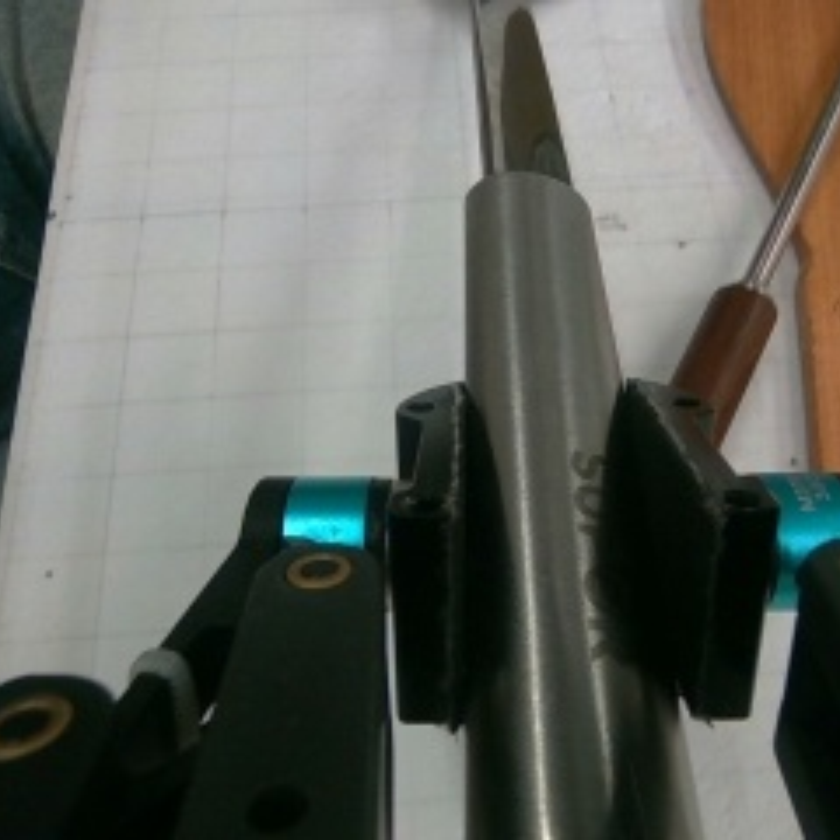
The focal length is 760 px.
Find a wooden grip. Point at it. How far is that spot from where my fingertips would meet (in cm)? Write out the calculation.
Where the fingertips would meet: pixel (530, 462), depth ≈ 11.2 cm
Wooden grip: pixel (729, 341), depth ≈ 18.4 cm
Forward = object depth − fingertip depth = 18.4 − 11.2 = 7.2 cm
Right of the fingertips ≈ 5.4 cm
Down from the fingertips ≈ -2.5 cm
Total distance = √(forward² + right² + down²) = √(7.2² + 5.4² + (-2.5)²) = 9.3 cm
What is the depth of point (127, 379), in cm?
19.9
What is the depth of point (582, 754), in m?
0.07
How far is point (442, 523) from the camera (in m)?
0.07
